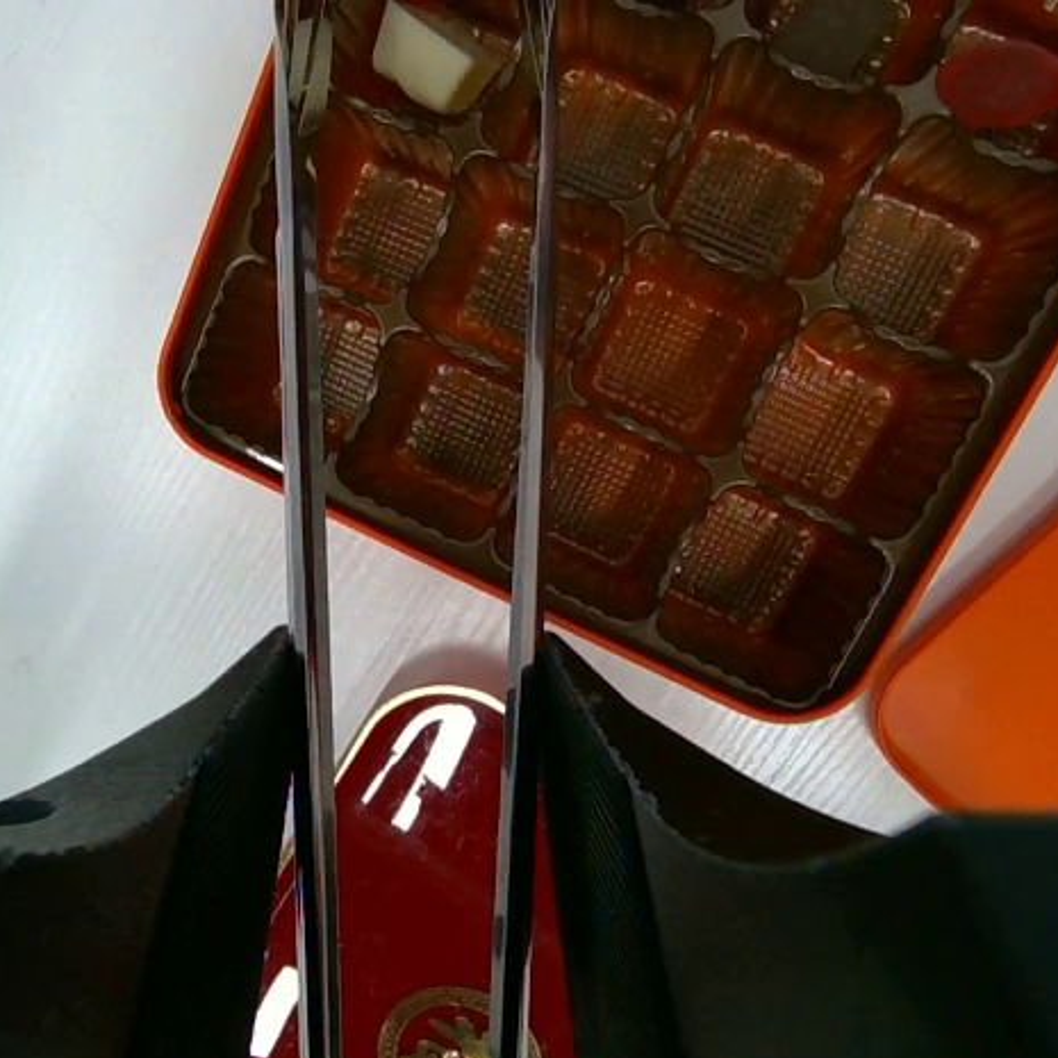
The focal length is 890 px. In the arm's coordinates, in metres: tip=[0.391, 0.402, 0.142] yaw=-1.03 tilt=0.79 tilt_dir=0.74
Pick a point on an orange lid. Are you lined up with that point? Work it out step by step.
Orange lid: at (1015, 704)
Going straight down, the gripper lands at: (470, 595)
Offset right in the picture ≈ 0.143 m
Offset up in the picture ≈ -0.033 m
Picture right, in the arm's axes = (cos(yaw), sin(yaw)) = (cos(-1.03), sin(-1.03)) = (0.515, -0.857)
Picture up, in the arm's axes = (-sin(yaw), cos(yaw)) = (0.857, 0.515)
Move = offset right × picture right + offset up × picture up = 0.143 × (0.515, -0.857) + (-0.033) × (0.857, 0.515) = (0.045, -0.140) m
Target = tip + move = (0.391, 0.402) + (0.045, -0.140) = (0.436, 0.262) m
Length of the move = √(0.045² + (-0.140)²) = 0.147 m
Lined up (within 0.02 m)? 0.147 ≥ 0.02, so no
